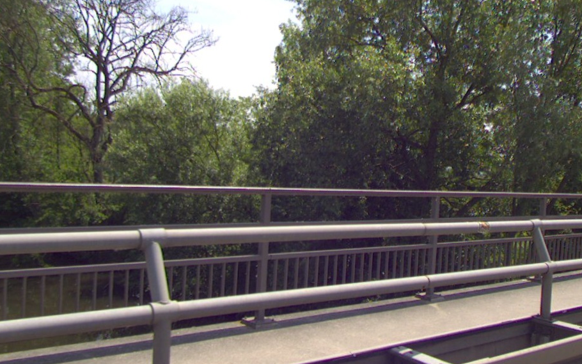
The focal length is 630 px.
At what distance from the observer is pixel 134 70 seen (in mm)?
43272

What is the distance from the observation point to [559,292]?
8061 mm

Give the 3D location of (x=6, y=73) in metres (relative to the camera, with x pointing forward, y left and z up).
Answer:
(43.96, 19.46, 7.10)

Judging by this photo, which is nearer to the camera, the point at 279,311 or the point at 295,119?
the point at 295,119

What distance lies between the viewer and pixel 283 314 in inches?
1266

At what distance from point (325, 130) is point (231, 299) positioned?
18.4 metres

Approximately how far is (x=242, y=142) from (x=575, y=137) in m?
14.7

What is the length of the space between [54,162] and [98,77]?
23.8ft

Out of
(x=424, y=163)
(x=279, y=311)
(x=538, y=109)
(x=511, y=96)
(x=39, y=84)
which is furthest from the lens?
(x=39, y=84)

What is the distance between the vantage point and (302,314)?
1222 inches

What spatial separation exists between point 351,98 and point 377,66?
176 centimetres

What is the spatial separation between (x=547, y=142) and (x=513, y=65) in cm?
220

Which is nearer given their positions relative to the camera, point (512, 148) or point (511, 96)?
point (511, 96)

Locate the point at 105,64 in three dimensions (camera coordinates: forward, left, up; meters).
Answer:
(43.31, 12.50, 7.62)

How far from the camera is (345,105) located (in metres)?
18.1

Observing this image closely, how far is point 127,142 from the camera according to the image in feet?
86.1

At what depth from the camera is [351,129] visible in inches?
727

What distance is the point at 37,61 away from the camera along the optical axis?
49997 millimetres

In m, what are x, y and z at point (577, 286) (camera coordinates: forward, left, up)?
(8.43, -3.85, -1.36)

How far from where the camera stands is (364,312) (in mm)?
26197

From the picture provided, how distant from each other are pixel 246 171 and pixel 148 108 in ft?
16.4

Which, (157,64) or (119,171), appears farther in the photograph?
(157,64)

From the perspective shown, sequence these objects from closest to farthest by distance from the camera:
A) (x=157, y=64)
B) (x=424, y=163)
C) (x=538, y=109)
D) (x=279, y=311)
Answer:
1. (x=538, y=109)
2. (x=424, y=163)
3. (x=279, y=311)
4. (x=157, y=64)
